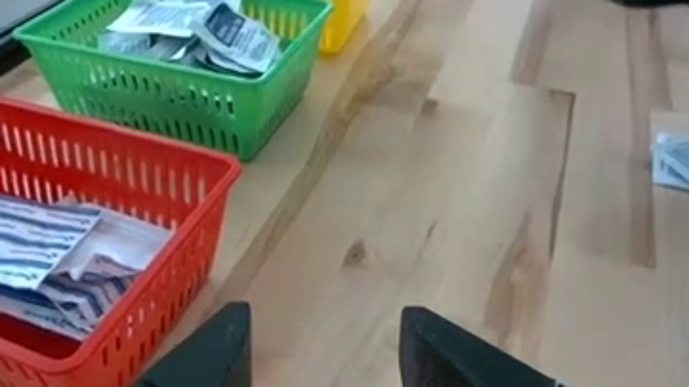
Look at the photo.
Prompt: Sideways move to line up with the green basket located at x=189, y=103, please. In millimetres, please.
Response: For the green basket located at x=189, y=103: 55 millimetres left.

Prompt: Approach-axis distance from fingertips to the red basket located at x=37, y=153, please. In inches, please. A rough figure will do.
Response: 7 inches more.

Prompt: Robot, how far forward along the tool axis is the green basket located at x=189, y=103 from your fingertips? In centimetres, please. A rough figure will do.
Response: Something like 23 centimetres.

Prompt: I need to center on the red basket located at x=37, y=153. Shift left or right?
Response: Left, as far as I can tell.

